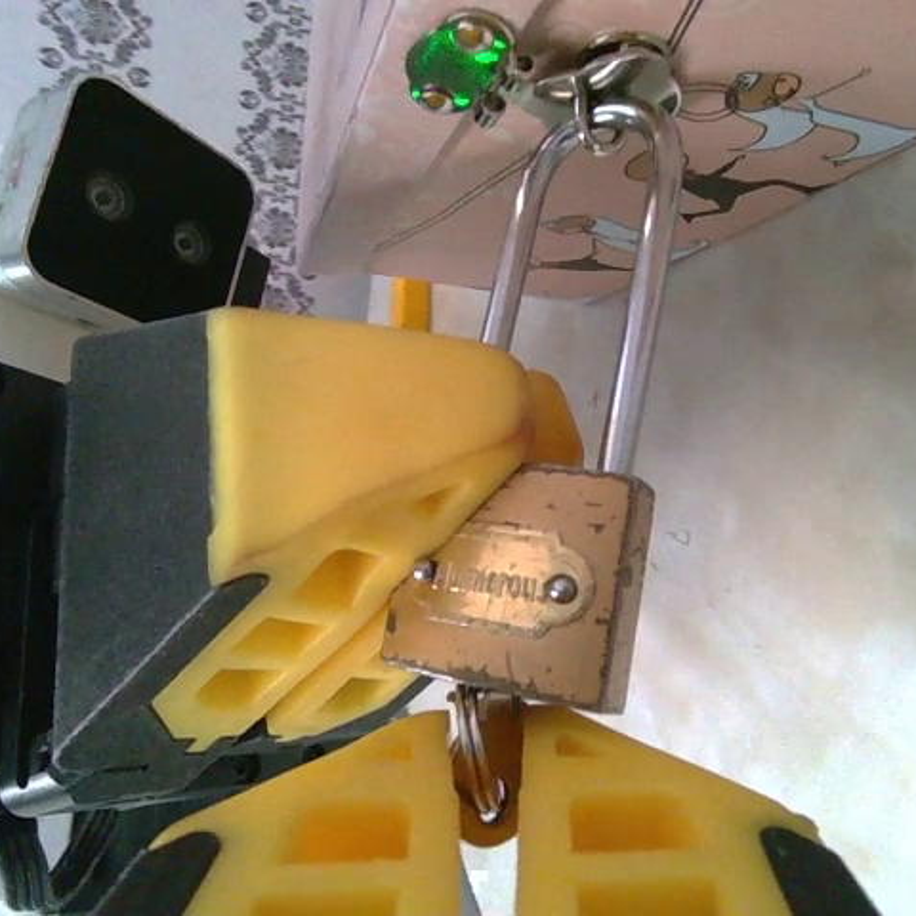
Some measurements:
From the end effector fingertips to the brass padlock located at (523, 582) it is 2.6 centimeters.
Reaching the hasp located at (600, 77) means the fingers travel 1.6 centimeters right, 7.6 centimeters up and 4.1 centimeters forward.
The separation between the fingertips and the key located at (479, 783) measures 1.2 centimeters.
